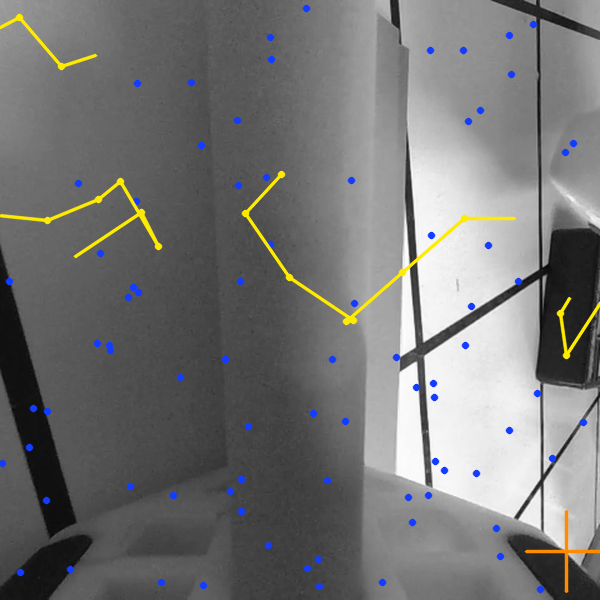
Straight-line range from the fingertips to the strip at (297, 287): 0.060 m.
